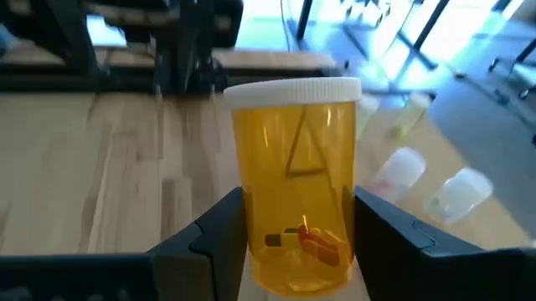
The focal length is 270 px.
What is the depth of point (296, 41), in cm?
268.7
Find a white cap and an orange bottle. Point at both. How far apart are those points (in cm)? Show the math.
White cap: at (292, 90), depth ≈ 7.9 cm
Orange bottle: at (295, 192), depth ≈ 8.6 cm
Difference across the image ≈ 3.1 cm
Depth difference = 8.6 - 7.9 = 0.7 cm
Total distance = sqrt(difference across the image^2 + depth difference^2) = sqrt(3.1^2 + 0.7^2) = 3.2 cm
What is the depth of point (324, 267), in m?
0.089
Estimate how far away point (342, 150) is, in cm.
8.7
